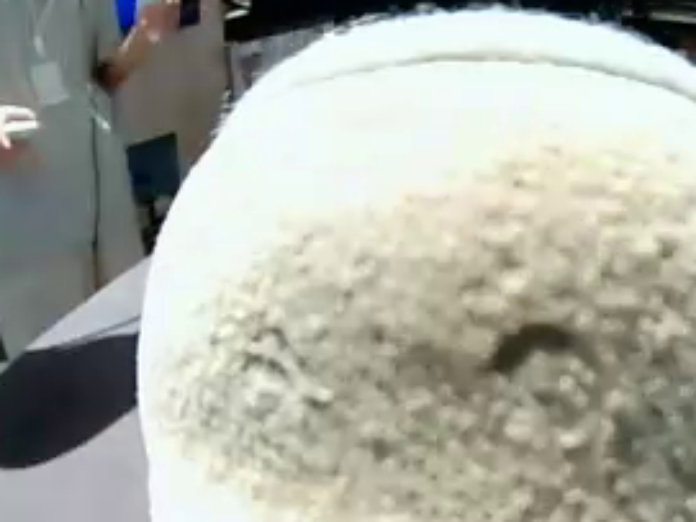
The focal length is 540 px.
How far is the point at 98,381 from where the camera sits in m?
0.302

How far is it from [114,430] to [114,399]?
0.113 feet

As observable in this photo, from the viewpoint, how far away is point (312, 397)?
46mm

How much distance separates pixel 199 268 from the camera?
5.3cm

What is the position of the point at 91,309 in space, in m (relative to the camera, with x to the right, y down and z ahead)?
(-0.241, 0.029, 0.461)

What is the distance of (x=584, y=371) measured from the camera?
0.039 metres

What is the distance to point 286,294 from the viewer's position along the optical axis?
0.047 metres

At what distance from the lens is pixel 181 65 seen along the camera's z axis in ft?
11.225

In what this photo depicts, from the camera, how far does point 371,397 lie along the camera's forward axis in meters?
0.043

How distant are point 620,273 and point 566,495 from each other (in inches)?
0.73

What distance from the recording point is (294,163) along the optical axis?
0.051 m

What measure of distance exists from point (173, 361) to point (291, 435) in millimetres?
16

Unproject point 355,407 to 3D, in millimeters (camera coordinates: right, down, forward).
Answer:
(0, 12, 44)

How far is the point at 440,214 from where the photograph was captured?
1.69 inches

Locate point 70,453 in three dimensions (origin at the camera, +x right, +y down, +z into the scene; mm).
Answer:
(-143, 79, 230)

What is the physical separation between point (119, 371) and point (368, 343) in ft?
1.001
